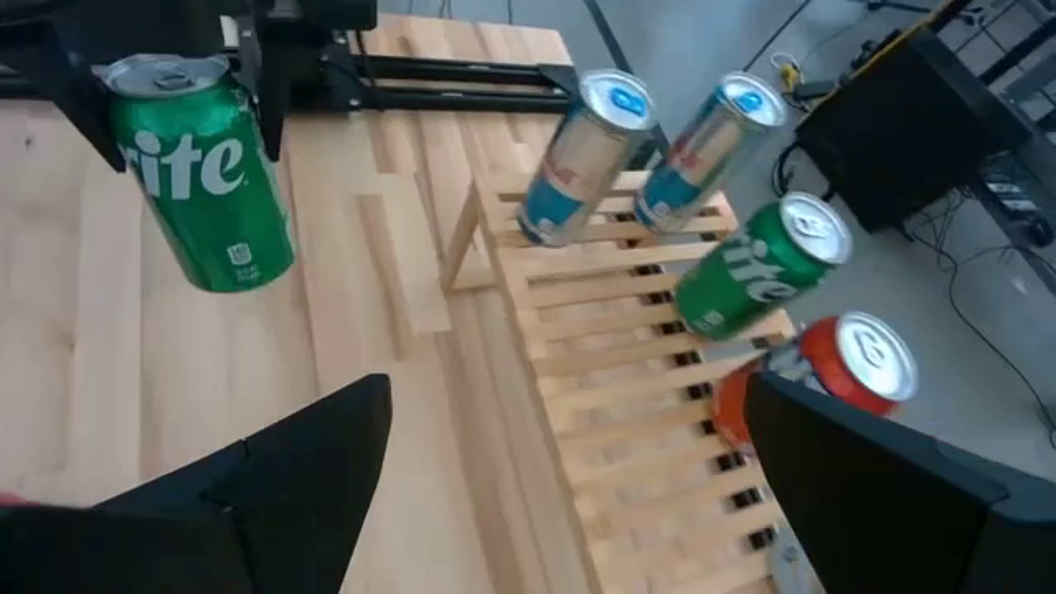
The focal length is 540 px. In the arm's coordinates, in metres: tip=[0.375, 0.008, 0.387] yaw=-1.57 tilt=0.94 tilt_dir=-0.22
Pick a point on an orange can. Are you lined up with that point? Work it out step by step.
Orange can: at (848, 357)
Going straight down, the gripper lands at: (396, 567)
Error right in the picture ≈ 0.214 m
Error up in the picture ≈ 0.090 m
Picture right, in the arm's axes = (cos(yaw), sin(yaw)) = (cos(-1.57), sin(-1.57)) = (0.001, -1.000)
Picture up, in the arm's axes = (-sin(yaw), cos(yaw)) = (1.000, 0.001)
Move = error right * picture right + error up * picture up = 0.214 * (0.001, -1.000) + 0.090 * (1.000, 0.001) = (0.090, -0.214) m
Target = tip + move = (0.375, 0.008) + (0.090, -0.214) = (0.465, -0.206) m
Length of the move = sqrt(0.090^2 + (-0.214)^2) = 0.232 m
Lined up (within 0.02 m)? 0.232 >= 0.02, so no
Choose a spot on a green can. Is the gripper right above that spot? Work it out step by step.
Green can: at (182, 114)
Going straight down, the gripper lands at: (396, 567)
Error right in the picture ≈ -0.144 m
Error up in the picture ≈ 0.159 m
Picture right, in the arm's axes = (cos(yaw), sin(yaw)) = (cos(-1.57), sin(-1.57)) = (0.001, -1.000)
Picture up, in the arm's axes = (-sin(yaw), cos(yaw)) = (1.000, 0.001)
Move = error right * picture right + error up * picture up = -0.144 * (0.001, -1.000) + 0.159 * (1.000, 0.001) = (0.159, 0.144) m
Target = tip + move = (0.375, 0.008) + (0.159, 0.144) = (0.534, 0.152) m
Length of the move = sqrt(0.159^2 + 0.144^2) = 0.215 m
Lined up (within 0.02 m)? 0.215 >= 0.02, so no
